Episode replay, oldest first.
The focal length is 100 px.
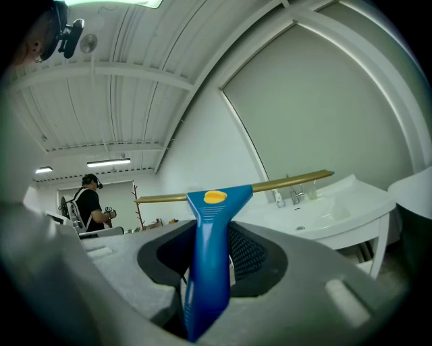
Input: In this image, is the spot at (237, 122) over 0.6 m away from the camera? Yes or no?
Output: Yes
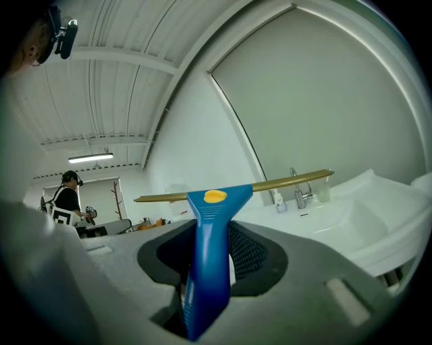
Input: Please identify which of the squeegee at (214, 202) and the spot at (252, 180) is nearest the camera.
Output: The squeegee at (214, 202)
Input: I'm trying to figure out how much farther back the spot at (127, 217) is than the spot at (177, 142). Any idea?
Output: 1.39 m
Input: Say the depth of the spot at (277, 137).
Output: 0.71 m
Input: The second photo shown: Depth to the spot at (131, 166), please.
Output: 3.41 m
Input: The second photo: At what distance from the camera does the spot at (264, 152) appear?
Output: 0.80 m
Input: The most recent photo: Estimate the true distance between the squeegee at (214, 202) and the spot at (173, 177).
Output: 1.83 m
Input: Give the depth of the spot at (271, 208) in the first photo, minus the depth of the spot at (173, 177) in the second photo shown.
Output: -0.92 m
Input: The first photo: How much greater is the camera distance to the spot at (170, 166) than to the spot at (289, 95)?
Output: 2.09 m
